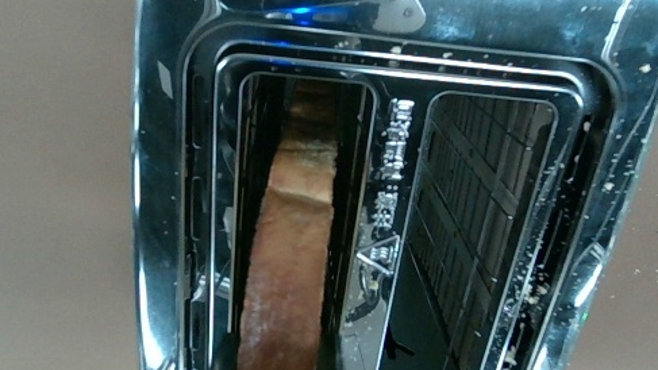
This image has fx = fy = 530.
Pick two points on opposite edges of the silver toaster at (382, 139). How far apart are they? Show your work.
Physical span ~ 14.6 cm
Edges: (134, 110), (638, 170)
Apparent span = sqrt((638 - 134)**2 + (170 - 110)**2) = 508 px
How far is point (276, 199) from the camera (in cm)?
14.0
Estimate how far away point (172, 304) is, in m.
0.168
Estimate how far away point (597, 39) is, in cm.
13.5
